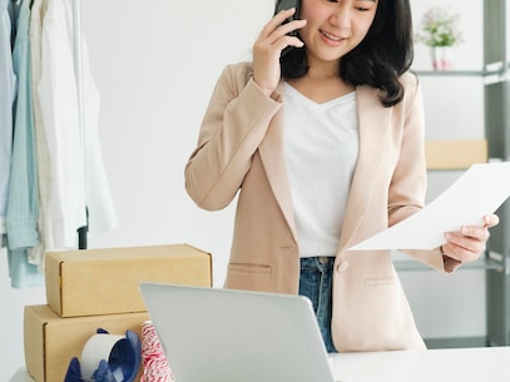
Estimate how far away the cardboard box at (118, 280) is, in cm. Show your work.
Edge pixels: (44, 286), (212, 275)
Real size ≈ 29.4 cm
Apparent size = √((212 - 44)² + (286 - 275)²) = 168 px
Focal length ≈ 990 px
Distance from the camera = focal length × real size / apparent size = 990 × 29.4 / 168 = 173.2 cm
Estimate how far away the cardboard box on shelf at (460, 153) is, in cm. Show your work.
Edge pixels: (425, 155), (487, 154)
Real size ≈ 25.7 cm
Apparent size = √((487 - 425)² + (155 - 154)²) = 62 px
Distance from the camera = focal length × real size / apparent size = 990 × 25.7 / 62 = 410.4 cm
